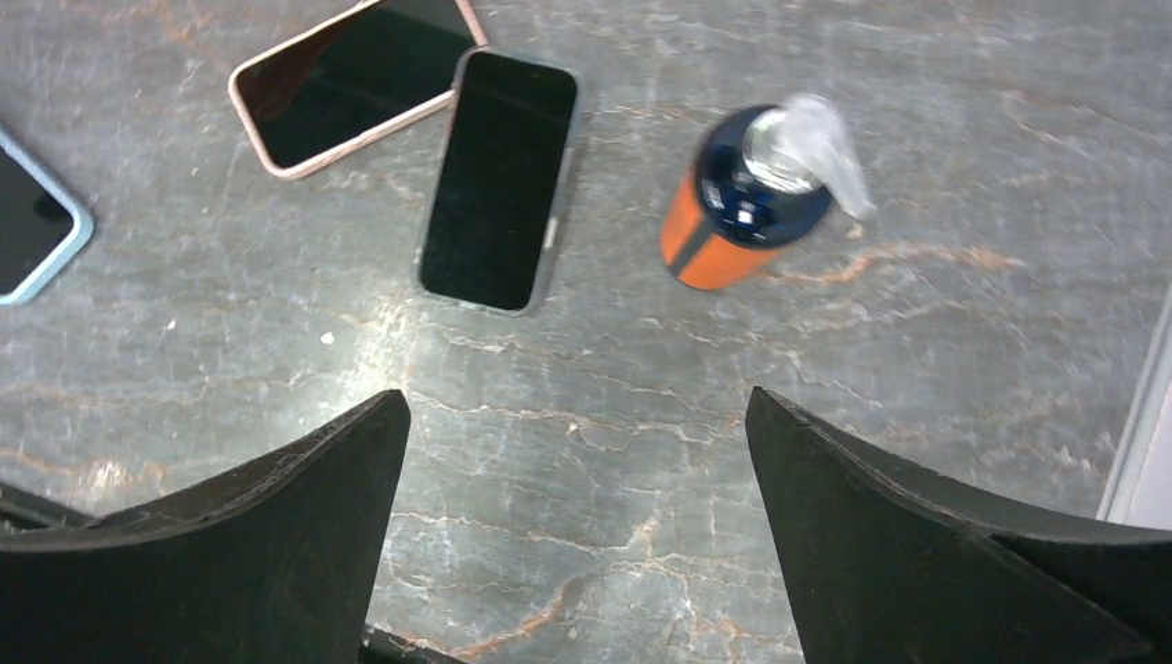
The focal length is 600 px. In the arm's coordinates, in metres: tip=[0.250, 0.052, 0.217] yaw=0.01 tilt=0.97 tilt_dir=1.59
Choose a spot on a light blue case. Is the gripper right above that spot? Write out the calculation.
Light blue case: pixel (75, 241)
Where the gripper would land: (588, 393)
Offset right in the image ≈ -0.312 m
Offset up in the image ≈ 0.096 m
Image right, in the arm's axes = (cos(yaw), sin(yaw)) = (cos(0.01), sin(0.01)) = (1.000, 0.010)
Image up, in the arm's axes = (-sin(yaw), cos(yaw)) = (-0.010, 1.000)
Move = offset right × image right + offset up × image up = -0.312 × (1.000, 0.010) + 0.096 × (-0.010, 1.000) = (-0.313, 0.093) m
Target = tip + move = (0.250, 0.052) + (-0.313, 0.093) = (-0.063, 0.145) m
Length of the move = √((-0.313)² + 0.093²) = 0.327 m
Lined up (within 0.02 m)? 0.327 ≥ 0.02, so no
